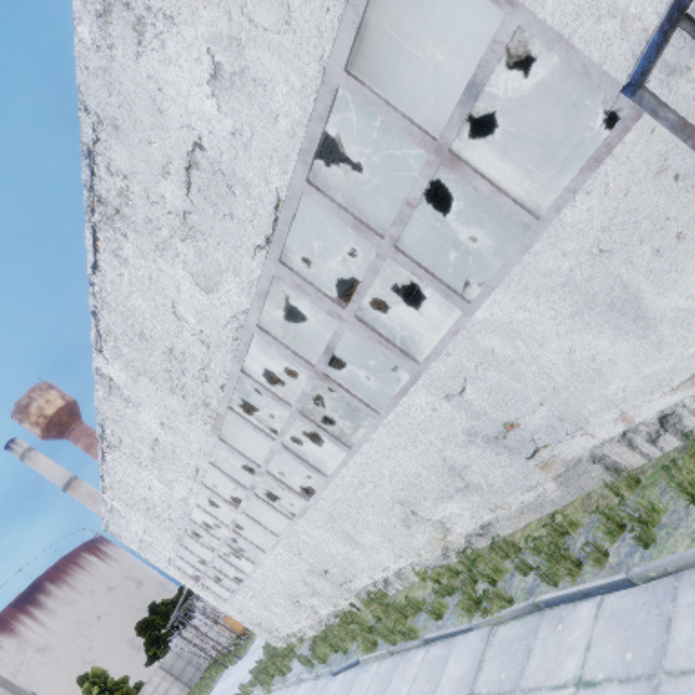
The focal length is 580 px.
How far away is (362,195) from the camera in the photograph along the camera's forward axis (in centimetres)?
1987

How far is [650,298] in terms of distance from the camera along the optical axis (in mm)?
5356

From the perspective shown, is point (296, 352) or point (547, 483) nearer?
point (547, 483)

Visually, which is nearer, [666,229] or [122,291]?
[666,229]

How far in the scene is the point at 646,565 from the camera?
4.94 meters

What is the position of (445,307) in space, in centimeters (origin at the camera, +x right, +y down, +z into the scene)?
(358, -131, 2108)

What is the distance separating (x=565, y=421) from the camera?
6.79 metres

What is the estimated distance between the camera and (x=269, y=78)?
20.1 ft

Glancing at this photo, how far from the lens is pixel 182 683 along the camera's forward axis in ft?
151

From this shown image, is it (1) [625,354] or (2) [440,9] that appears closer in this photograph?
(1) [625,354]

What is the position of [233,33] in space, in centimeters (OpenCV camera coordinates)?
(-104, -289, 605)

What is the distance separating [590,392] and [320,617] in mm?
12587

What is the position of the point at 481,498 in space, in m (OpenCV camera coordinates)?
(2.07, 2.33, 8.55)

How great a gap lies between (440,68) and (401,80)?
353 centimetres

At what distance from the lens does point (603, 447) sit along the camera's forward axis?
22.0 feet

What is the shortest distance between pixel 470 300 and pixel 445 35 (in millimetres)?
12805

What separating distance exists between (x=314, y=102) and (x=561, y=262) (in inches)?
111

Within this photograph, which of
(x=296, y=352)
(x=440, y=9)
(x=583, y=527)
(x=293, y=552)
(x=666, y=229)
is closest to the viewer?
(x=666, y=229)

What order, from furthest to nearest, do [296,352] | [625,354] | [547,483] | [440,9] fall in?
[440,9]
[296,352]
[547,483]
[625,354]

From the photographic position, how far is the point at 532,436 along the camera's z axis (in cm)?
721

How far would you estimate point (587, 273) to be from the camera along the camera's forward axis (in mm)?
5547

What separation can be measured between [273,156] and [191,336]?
403cm

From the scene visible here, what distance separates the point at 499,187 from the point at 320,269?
52.5 feet
